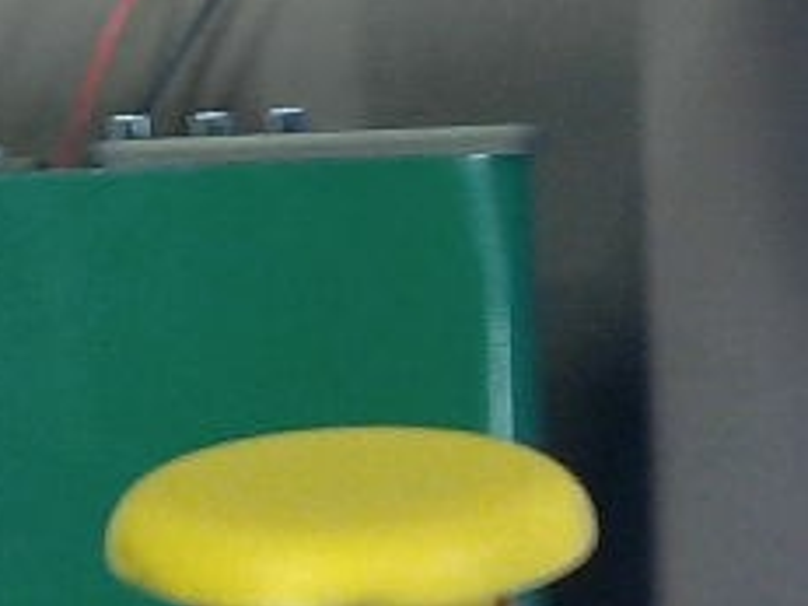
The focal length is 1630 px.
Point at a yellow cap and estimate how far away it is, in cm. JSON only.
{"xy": [337, 544], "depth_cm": 13.9}
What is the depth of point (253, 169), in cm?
28.9
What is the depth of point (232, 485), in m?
0.152
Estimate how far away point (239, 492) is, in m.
0.150
